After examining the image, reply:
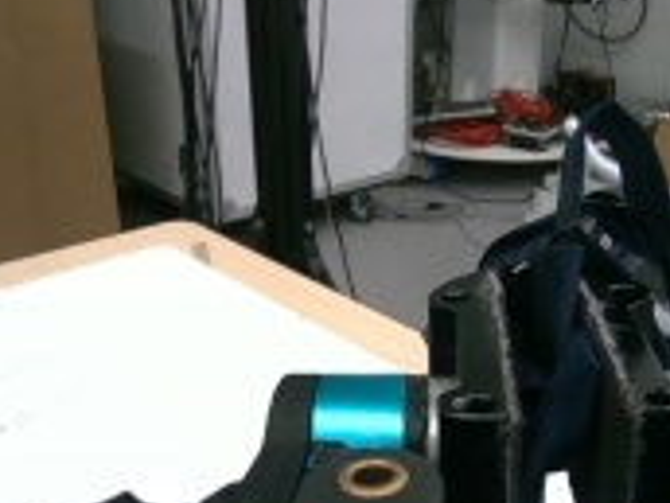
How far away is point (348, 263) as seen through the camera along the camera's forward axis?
238.3 centimetres

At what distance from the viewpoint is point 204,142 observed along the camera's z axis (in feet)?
4.821

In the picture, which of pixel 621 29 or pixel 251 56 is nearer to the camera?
pixel 251 56

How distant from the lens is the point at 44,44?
1.986 meters

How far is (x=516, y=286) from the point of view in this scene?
0.116 metres

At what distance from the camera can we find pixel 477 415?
0.250 feet

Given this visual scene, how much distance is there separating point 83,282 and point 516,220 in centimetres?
213.4

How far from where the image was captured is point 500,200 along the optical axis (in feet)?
9.369

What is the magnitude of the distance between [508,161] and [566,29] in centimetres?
90.3

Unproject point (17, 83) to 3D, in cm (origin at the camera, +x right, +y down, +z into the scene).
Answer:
(-67.9, -36.0, 197.3)

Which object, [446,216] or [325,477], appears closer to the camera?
[325,477]

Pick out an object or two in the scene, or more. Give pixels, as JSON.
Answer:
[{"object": "dark navy bow tie", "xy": [605, 263]}]

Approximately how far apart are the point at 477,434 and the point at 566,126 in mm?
3093

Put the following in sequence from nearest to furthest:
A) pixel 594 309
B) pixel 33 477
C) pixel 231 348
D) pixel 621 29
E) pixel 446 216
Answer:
pixel 594 309 → pixel 33 477 → pixel 231 348 → pixel 446 216 → pixel 621 29

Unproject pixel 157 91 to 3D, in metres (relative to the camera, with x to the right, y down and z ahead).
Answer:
(-0.463, -0.423, 2.385)

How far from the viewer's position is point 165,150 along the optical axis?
243.2 centimetres

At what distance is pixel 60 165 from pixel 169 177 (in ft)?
1.380

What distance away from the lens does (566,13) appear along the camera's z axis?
347.2 centimetres
